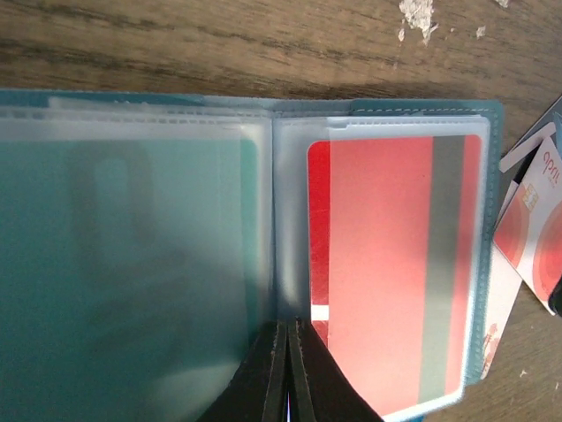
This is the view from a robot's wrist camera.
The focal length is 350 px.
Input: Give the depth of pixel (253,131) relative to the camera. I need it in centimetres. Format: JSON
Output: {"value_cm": 7.9}
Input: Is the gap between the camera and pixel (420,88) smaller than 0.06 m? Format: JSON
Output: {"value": false}
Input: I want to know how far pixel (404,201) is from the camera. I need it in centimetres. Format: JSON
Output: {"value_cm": 9.3}
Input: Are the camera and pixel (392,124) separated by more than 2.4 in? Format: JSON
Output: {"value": true}
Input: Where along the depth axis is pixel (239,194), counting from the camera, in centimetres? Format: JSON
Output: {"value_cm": 7.9}
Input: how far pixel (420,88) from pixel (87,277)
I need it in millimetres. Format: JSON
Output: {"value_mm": 109}
